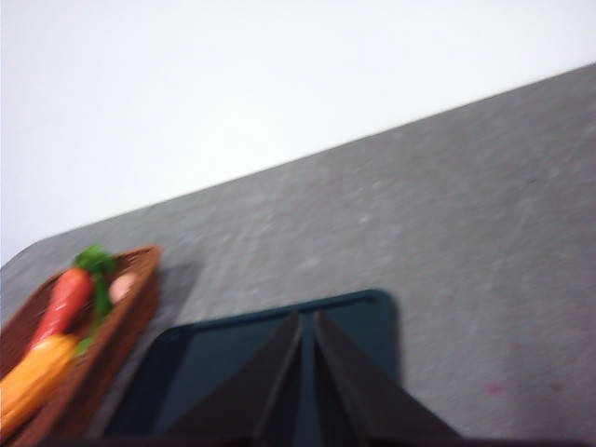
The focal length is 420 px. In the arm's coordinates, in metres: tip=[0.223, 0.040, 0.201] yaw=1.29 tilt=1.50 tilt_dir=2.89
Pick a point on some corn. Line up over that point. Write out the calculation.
Corn: at (33, 377)
Where the gripper would land: below the image
Gap right in the image ~ -0.336 m
Gap up in the image ~ 0.204 m
Image right, in the arm's axes = (cos(yaw), sin(yaw)) = (cos(1.29), sin(1.29)) = (0.277, 0.961)
Image up, in the arm's axes = (-sin(yaw), cos(yaw)) = (-0.961, 0.277)
Move = gap right * image right + gap up * image up = -0.336 * (0.277, 0.961) + 0.204 * (-0.961, 0.277) = (-0.289, -0.266) m
New position = tip + move = (0.223, 0.040) + (-0.289, -0.266) = (-0.066, -0.226) m
Length of the move = sqrt((-0.289)**2 + (-0.266)**2) = 0.393 m
Already lined up (within 0.02 m)? 0.393 >= 0.02, so no
